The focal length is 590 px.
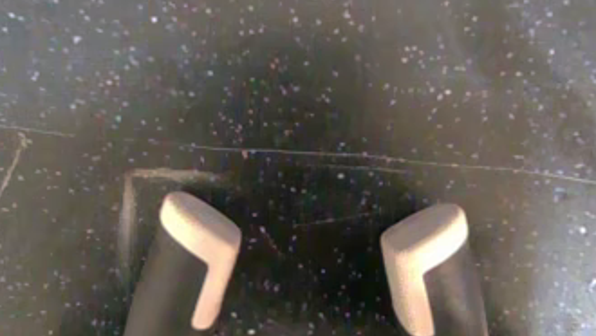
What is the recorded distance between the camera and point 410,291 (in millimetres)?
86

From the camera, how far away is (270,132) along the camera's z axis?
0.094m

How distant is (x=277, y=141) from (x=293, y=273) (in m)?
0.022

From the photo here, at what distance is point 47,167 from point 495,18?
0.076 metres

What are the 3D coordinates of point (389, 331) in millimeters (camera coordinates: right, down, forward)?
(15, 28, 98)

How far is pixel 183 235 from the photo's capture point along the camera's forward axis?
0.083 m

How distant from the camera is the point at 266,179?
0.308 ft

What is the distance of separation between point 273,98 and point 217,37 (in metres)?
0.013

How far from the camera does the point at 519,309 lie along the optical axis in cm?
9.9

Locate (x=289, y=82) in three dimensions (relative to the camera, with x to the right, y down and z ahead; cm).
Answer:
(-0.1, -1.3, 9.4)

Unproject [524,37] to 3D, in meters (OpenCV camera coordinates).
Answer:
(0.037, -0.021, 0.097)

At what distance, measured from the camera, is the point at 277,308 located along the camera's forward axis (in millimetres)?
96

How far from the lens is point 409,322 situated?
88 millimetres

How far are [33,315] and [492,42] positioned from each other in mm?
87

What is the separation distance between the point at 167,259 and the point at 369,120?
0.127 ft

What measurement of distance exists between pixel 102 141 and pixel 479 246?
6.4 centimetres

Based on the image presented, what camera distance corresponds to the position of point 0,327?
9.3cm

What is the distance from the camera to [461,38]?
0.317ft
